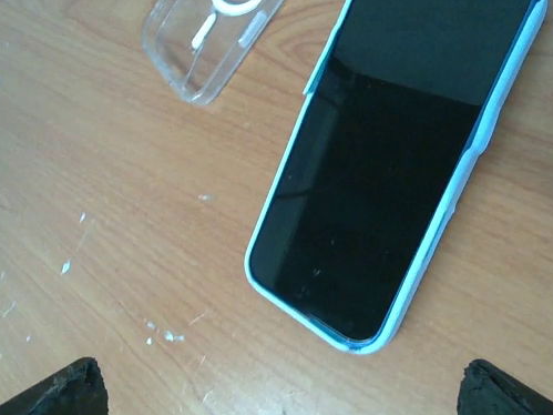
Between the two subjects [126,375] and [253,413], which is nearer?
[253,413]

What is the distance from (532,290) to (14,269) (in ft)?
1.175

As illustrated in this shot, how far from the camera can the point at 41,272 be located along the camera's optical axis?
321 mm

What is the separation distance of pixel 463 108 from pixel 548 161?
3.3cm

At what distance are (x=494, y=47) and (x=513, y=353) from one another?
10.5 centimetres

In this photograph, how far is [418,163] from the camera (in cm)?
16.0

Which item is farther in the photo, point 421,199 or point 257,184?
point 257,184

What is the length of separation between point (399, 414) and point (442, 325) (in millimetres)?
39

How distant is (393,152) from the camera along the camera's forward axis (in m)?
0.166

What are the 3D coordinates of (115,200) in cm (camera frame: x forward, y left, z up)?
(28.0, 10.4, 0.5)

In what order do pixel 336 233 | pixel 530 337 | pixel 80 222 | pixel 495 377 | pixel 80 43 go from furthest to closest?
pixel 80 43, pixel 80 222, pixel 336 233, pixel 530 337, pixel 495 377

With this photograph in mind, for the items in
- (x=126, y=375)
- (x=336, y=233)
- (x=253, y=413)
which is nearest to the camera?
(x=336, y=233)

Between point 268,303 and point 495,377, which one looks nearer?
point 495,377

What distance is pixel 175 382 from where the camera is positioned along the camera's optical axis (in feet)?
0.758

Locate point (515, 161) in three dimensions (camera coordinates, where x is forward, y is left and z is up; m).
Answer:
(0.154, -0.085, 0.016)

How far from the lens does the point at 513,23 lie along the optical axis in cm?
14.8

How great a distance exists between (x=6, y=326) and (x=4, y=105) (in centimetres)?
19.3

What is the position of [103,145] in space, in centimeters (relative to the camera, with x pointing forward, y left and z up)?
(29.4, 11.7, 4.1)

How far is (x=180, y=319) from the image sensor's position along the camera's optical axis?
0.235 m

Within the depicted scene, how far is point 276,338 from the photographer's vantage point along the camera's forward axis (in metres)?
0.199

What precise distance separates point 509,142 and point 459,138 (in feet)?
0.064

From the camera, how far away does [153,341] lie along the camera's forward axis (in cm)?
24.4

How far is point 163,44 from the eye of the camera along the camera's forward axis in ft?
0.891
